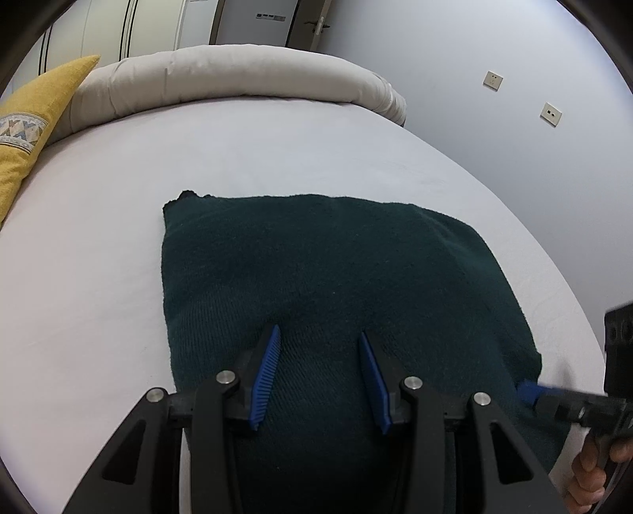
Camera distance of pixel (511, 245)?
~242 mm
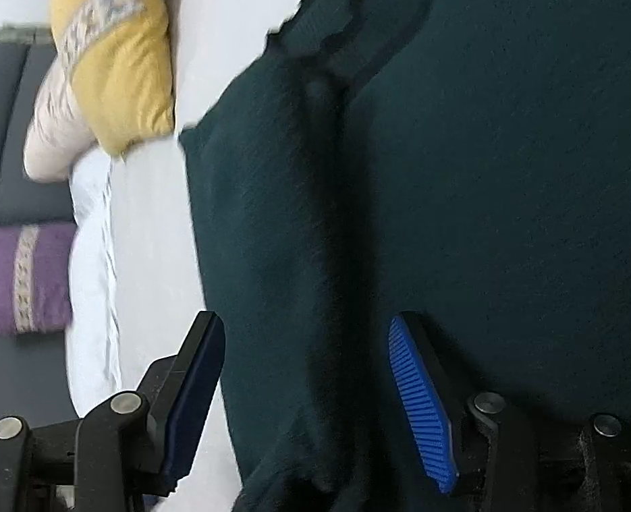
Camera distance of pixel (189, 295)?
~398 mm
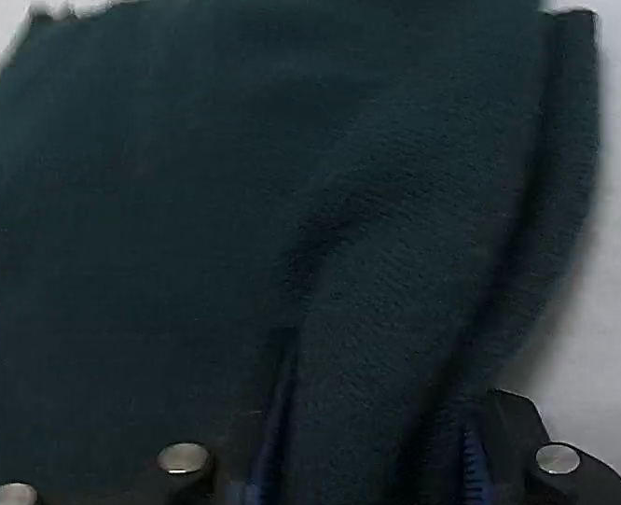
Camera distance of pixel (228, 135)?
~132 mm
